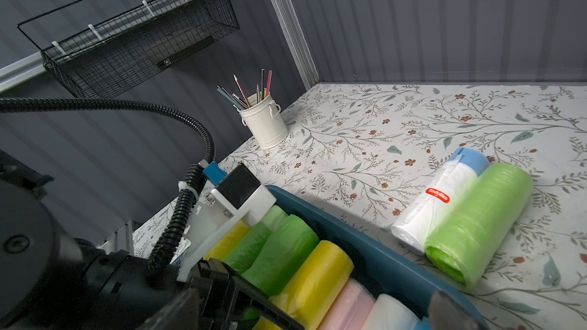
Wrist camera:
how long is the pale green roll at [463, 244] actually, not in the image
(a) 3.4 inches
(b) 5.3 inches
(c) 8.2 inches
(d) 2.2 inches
b
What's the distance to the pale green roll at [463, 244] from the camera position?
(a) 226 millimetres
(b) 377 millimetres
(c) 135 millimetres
a
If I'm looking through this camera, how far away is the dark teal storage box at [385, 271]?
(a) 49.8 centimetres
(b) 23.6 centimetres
b
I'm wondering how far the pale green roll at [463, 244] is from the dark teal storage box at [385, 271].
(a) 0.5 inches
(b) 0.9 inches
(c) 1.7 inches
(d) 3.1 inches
d
